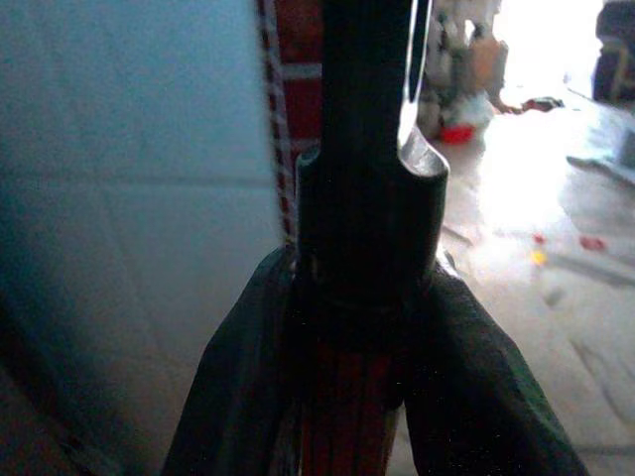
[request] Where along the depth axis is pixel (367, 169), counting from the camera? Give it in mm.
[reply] roughly 61 mm
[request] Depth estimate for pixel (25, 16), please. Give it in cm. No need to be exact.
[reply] roughly 30 cm
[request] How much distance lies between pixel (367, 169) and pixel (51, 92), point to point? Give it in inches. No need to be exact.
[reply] roughly 14 in
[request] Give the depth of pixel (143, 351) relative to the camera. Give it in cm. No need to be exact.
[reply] roughly 48 cm
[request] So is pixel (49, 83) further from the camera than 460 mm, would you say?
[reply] nope
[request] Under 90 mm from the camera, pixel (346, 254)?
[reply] yep
